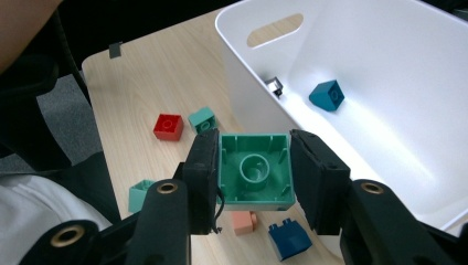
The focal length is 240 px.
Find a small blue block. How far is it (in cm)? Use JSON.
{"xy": [326, 96], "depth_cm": 32.2}
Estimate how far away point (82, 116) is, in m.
1.207
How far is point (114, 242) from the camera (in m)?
0.062
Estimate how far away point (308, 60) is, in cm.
35.9
